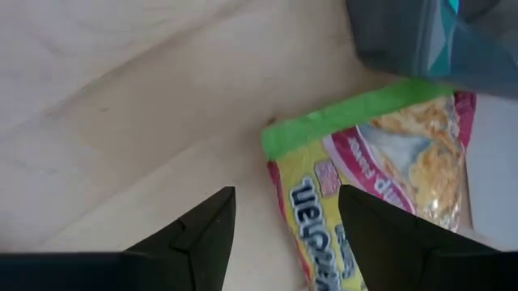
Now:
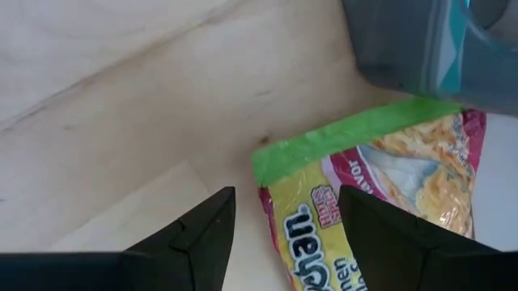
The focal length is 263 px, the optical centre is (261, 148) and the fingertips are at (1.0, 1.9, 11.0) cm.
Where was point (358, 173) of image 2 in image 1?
[357, 149]
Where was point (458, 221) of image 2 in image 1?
[448, 192]
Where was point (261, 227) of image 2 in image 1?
[268, 198]
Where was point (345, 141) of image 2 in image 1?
[344, 120]
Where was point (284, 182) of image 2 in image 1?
[290, 156]
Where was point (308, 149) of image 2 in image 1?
[311, 129]
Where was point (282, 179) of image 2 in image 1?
[288, 154]
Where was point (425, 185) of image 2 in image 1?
[417, 160]
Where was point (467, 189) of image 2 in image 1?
[456, 164]
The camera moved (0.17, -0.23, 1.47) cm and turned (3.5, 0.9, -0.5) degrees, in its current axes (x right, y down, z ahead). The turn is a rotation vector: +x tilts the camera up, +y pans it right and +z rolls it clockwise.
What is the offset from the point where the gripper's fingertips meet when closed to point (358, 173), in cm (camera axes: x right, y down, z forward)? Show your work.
Match in image 1: (357, 149)
Lens distortion: small
Corrected for the turn = (357, 149) rotated by (-3.5, -0.9, 0.5) degrees = (352, 166)
Parallax in y = 166 - 173 = -7 px, too small to triangulate
Estimated depth: about 12.3 cm
Right of the camera = (x - centre x) * depth / focal length = (358 - 261) * 12.3 / 263 = 4.5 cm
Down from the camera = (y - centre y) * depth / focal length = (173 - 148) * 12.3 / 263 = 1.2 cm
Offset = (right, down, depth) - fingertips = (4.5, 1.2, 12.3) - (1.0, 1.9, 11.0) = (3.5, -0.7, 1.3) cm
Between the fingers? no
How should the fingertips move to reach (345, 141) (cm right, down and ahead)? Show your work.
Match in image 1: (344, 120)
Lens distortion: small
Corrected for the turn = (344, 120) rotated by (-3.5, -0.9, 0.5) degrees = (339, 137)
Parallax in x = 339 - 345 = -6 px, too small to triangulate
Estimated depth: about 12.2 cm
Right of the camera = (x - centre x) * depth / focal length = (345 - 261) * 12.2 / 263 = 3.9 cm
Down from the camera = (y - centre y) * depth / focal length = (141 - 148) * 12.2 / 263 = -0.3 cm
Offset = (right, down, depth) - fingertips = (3.9, -0.3, 12.2) - (1.0, 1.9, 11.0) = (2.9, -2.2, 1.2) cm
Between the fingers? no
